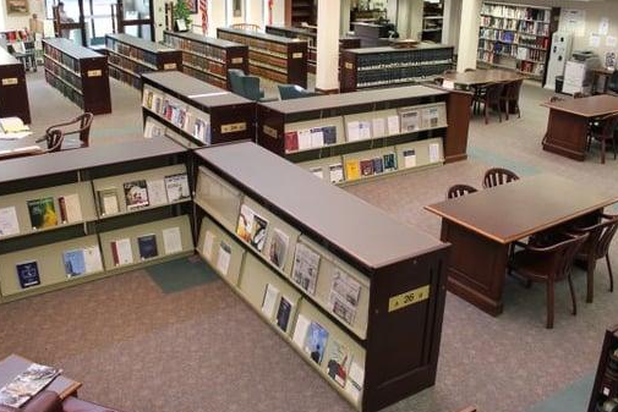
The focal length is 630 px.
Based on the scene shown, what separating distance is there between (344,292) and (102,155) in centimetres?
279

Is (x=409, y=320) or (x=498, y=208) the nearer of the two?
(x=409, y=320)

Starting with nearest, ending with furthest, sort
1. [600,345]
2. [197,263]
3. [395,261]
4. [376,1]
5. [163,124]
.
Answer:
[395,261], [600,345], [197,263], [163,124], [376,1]

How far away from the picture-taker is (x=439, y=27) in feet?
65.2

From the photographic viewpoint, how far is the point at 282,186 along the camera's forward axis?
4.88 m

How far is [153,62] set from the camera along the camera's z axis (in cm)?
1249

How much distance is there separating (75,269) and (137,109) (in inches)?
279

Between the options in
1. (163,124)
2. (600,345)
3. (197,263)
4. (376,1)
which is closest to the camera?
(600,345)

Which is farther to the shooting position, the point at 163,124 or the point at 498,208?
the point at 163,124

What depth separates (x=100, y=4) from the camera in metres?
17.3

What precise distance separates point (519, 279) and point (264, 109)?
3.51 metres

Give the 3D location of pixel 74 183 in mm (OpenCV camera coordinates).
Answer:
(-2011, -189, 5383)

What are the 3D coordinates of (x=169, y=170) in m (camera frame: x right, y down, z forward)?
(-1.29, -0.33, 5.80)

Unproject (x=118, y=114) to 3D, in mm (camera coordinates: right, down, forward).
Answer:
(-3560, -1712, 11700)

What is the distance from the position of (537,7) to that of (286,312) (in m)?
12.9

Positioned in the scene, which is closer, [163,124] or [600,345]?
[600,345]

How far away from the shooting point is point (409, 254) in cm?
384

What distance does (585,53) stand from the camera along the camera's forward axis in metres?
13.8

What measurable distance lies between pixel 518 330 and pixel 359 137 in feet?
11.7

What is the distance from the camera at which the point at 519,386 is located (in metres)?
4.39

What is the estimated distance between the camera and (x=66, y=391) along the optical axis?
350 centimetres

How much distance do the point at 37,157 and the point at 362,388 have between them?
139 inches

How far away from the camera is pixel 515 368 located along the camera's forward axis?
4.59 m
